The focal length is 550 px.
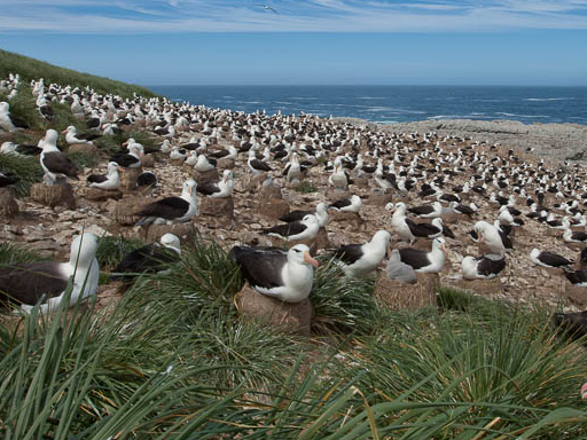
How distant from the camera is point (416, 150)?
30.4 m

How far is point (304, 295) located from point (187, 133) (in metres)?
17.1

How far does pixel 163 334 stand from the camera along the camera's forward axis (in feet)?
13.7

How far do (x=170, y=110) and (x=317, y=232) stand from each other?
786 inches

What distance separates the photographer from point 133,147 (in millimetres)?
13978

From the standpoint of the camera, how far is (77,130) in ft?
51.6

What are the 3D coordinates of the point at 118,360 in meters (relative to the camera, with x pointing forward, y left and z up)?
(3.24, 0.93, -0.74)

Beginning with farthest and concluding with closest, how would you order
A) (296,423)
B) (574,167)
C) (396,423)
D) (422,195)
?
1. (574,167)
2. (422,195)
3. (296,423)
4. (396,423)

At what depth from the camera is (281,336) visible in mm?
4928

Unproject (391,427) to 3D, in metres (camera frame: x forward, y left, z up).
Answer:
(2.22, -0.39, -0.79)

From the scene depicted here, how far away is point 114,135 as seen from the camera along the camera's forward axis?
17.0 m

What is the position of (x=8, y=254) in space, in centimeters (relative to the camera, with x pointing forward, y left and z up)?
(631, 299, -33)

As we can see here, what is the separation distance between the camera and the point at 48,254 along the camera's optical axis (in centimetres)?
726

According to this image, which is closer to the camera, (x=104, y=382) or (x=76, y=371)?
(x=76, y=371)

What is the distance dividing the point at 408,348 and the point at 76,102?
19818 millimetres

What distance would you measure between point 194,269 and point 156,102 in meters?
26.2

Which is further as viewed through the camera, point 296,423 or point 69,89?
point 69,89

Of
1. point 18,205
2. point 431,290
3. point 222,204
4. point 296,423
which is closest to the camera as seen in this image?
point 296,423

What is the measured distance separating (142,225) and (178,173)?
5.39 m

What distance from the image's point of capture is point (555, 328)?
218 inches

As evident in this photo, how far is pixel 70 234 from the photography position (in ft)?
28.0

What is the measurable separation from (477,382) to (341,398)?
1537 millimetres

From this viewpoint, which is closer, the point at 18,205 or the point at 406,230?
the point at 18,205
